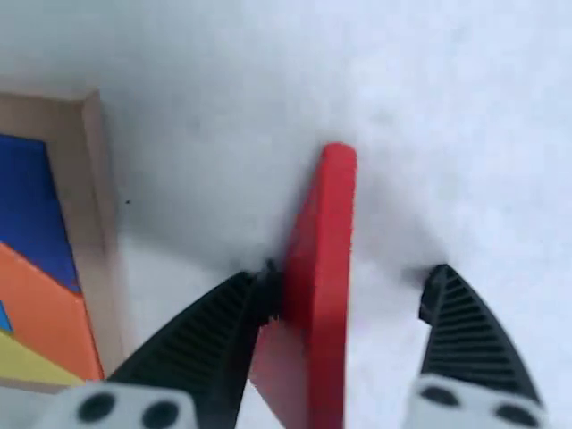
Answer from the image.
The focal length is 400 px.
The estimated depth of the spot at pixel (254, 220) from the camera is 10.5 cm.
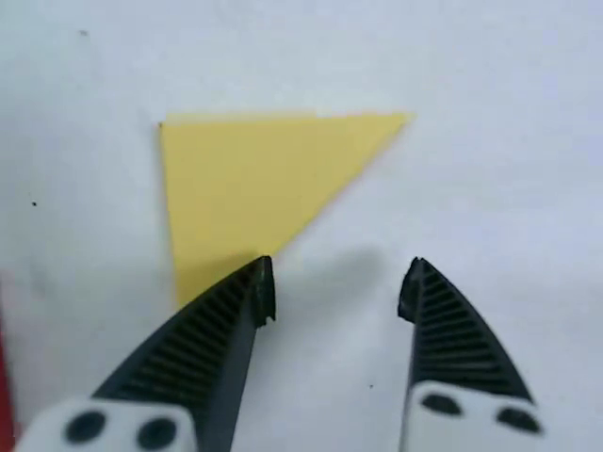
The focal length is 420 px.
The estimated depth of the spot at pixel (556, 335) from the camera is 15.8 cm.
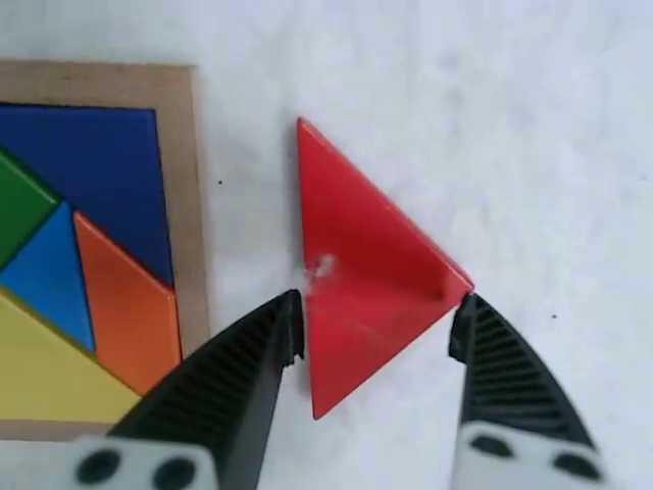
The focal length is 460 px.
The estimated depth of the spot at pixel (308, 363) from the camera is 15.2 cm.
